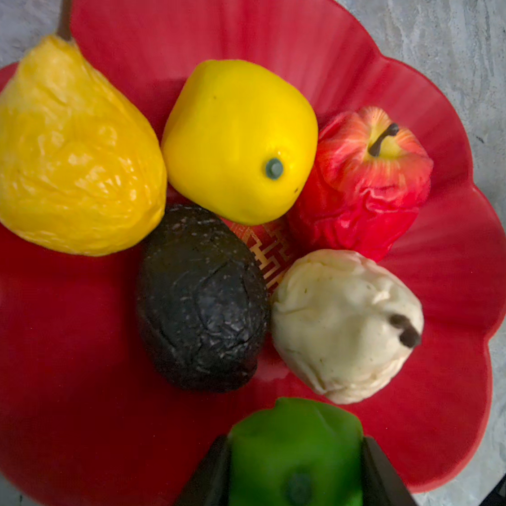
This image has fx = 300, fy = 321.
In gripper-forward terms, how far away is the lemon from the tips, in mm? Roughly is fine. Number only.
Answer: 56
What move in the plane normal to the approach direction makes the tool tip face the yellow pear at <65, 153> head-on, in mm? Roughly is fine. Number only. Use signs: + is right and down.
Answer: [-64, -78]
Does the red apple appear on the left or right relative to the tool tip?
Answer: right
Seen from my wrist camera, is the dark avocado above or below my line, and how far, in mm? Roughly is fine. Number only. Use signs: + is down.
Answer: -32
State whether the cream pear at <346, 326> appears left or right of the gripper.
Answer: right
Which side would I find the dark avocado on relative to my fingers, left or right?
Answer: left
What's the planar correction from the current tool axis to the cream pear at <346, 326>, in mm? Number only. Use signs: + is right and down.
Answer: [20, -29]
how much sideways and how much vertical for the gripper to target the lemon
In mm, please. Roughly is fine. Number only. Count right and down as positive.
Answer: [-17, -80]
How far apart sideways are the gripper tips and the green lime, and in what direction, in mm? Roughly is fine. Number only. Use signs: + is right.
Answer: 2
